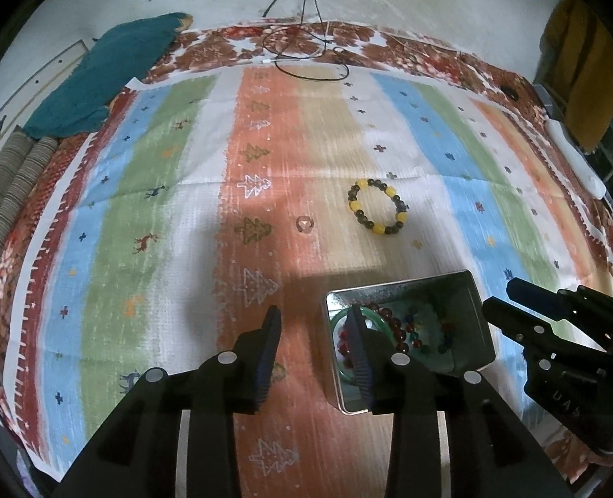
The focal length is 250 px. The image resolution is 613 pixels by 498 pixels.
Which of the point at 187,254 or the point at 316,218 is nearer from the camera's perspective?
the point at 187,254

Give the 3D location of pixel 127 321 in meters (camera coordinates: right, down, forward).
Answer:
(-0.193, 0.076, 0.204)

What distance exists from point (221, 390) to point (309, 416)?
160 mm

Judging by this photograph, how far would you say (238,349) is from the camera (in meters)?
0.08

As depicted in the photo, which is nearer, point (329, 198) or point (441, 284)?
point (441, 284)

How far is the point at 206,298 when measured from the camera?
0.22 metres

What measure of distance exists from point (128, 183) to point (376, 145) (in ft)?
1.29

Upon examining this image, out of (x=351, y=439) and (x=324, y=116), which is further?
(x=324, y=116)

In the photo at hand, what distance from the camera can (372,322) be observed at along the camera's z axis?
221 mm

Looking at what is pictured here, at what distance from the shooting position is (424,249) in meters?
0.27

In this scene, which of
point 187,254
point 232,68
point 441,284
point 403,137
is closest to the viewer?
point 441,284

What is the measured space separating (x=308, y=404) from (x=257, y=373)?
0.15 m

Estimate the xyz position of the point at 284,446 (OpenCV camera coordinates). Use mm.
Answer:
(-21, 171, 162)

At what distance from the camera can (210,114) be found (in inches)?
14.71

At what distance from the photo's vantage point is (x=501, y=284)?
25.2 cm

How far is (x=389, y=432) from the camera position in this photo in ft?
0.56

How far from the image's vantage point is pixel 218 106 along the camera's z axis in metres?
0.39

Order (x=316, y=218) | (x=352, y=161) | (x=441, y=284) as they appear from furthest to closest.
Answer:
(x=352, y=161), (x=316, y=218), (x=441, y=284)

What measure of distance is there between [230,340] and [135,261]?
0.505 feet

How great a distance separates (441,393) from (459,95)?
820 millimetres

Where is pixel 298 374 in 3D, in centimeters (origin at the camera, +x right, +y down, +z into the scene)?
(-0.8, 11.1, 19.7)

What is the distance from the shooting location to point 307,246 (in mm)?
263

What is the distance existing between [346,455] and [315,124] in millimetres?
442
